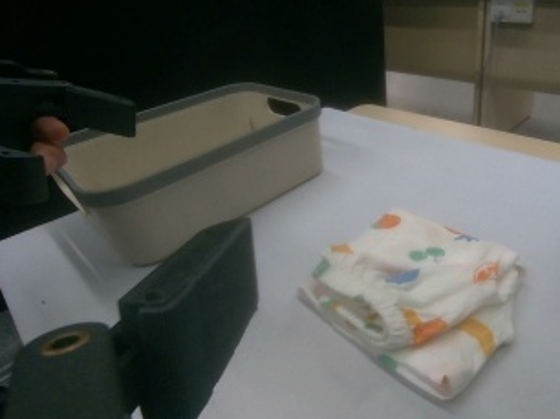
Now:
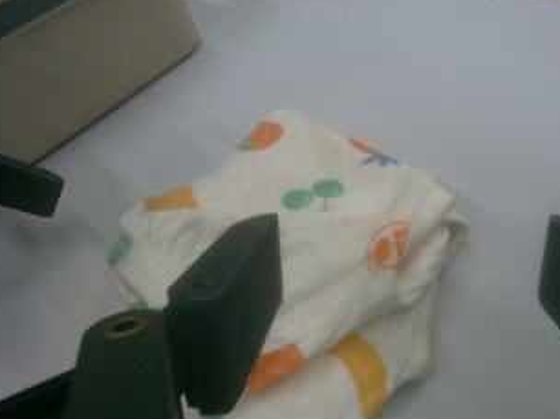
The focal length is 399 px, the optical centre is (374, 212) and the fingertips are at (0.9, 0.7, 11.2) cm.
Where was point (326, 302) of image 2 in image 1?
[454, 299]
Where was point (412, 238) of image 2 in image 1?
[501, 269]
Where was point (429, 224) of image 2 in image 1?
[507, 264]
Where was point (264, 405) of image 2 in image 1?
[423, 351]
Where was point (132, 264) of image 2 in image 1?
[331, 276]
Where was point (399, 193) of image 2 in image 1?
[484, 252]
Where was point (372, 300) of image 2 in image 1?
[484, 295]
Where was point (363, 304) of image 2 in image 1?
[478, 297]
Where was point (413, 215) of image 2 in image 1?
[498, 259]
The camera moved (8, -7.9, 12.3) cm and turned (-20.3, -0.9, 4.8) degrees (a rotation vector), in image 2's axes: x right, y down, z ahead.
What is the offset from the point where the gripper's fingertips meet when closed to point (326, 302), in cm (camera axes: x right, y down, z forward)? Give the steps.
Same point in image 1: (454, 299)
Lens distortion: small
With the camera's turn undone = (454, 299) rotated by (20.3, 0.9, -4.8) degrees = (461, 149)
Disparity in y = 149 - 302 = -153 px
Pixels from centre = 149 - 212 = -63 px
Depth = (focal length * move down - pixels from centre * move ahead) / disparity = (399 * (-7.9) - (-63) * 12.3) / (-153) = (-3152.1 - (-774.9)) / (-153) = -2377.2 / (-153) = 15.5 cm
Right of the camera = (x - centre x) * depth / focal length = (326 - 374) * 15.5 / 399 = -1.9 cm
Down from the camera = (y - centre y) * depth / focal length = (302 - 212) * 15.5 / 399 = 3.5 cm
Offset = (right, down, depth) - fingertips = (-1.9, 3.5, 15.5) - (0.9, 0.7, 11.2) = (-2.8, 2.8, 4.3) cm
Would closing now pinch that exact spot? no
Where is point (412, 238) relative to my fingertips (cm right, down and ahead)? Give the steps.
Same point in image 1: (501, 269)
Lens distortion: small
With the camera's turn undone = (501, 269) rotated by (20.3, 0.9, -4.8) degrees = (509, 115)
Disparity in y = 115 - 238 = -123 px
Pixels from centre = 115 - 212 = -97 px
Depth = (focal length * move down - pixels from centre * move ahead) / disparity = (399 * (-7.9) - (-97) * 12.3) / (-123) = (-3152.1 - (-1193.1)) / (-123) = -1959 / (-123) = 15.9 cm
Right of the camera = (x - centre x) * depth / focal length = (412 - 374) * 15.9 / 399 = 1.5 cm
Down from the camera = (y - centre y) * depth / focal length = (238 - 212) * 15.9 / 399 = 1.0 cm
Offset = (right, down, depth) - fingertips = (1.5, 1.0, 15.9) - (0.9, 0.7, 11.2) = (0.6, 0.3, 4.7) cm
Would closing now pinch that exact spot? no
